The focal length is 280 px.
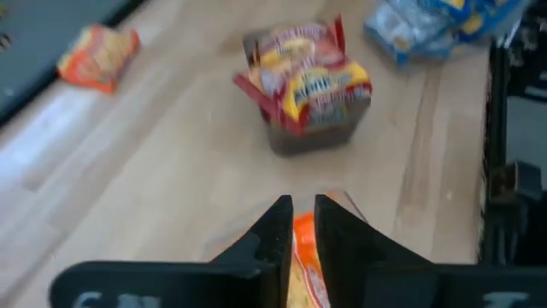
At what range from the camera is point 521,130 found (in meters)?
0.410

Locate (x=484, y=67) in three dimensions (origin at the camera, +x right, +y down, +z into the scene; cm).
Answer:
(36.4, -15.6, 47.8)

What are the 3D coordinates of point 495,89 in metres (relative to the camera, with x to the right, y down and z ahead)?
(0.361, -0.111, 0.450)

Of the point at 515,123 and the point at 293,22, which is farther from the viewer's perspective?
the point at 293,22

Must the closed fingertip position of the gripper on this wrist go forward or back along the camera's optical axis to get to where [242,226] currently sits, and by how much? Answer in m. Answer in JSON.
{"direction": "forward", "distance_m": 0.243}

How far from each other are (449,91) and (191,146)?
0.427 metres

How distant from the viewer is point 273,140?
39.2 cm

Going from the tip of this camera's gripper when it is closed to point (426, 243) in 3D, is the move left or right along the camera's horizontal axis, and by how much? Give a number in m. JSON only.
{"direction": "right", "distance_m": 0.171}

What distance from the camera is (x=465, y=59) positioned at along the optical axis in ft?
1.604

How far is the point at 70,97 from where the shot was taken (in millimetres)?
485

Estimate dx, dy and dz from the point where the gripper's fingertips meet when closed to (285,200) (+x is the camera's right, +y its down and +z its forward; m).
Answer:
(-0.007, -0.003, -0.011)

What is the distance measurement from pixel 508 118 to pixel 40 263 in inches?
26.89

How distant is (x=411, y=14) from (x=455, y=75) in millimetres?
131

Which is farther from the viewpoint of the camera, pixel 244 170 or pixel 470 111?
pixel 470 111

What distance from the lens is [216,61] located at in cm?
51.8

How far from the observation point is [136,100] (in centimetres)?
47.4

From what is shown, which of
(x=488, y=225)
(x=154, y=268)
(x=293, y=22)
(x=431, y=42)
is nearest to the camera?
(x=154, y=268)

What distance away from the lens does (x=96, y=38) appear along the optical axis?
500 mm

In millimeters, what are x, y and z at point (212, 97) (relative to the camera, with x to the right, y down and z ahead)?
(-108, -100, 470)

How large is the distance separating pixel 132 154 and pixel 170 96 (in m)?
0.122

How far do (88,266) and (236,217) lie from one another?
1.083 feet

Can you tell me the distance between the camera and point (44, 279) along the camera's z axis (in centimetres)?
33.0

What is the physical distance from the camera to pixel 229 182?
1.262 ft

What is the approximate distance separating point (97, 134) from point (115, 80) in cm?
11.8

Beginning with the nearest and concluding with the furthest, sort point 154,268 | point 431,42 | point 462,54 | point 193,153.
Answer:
point 154,268 → point 193,153 → point 431,42 → point 462,54

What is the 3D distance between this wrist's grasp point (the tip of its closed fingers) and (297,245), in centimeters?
15.2
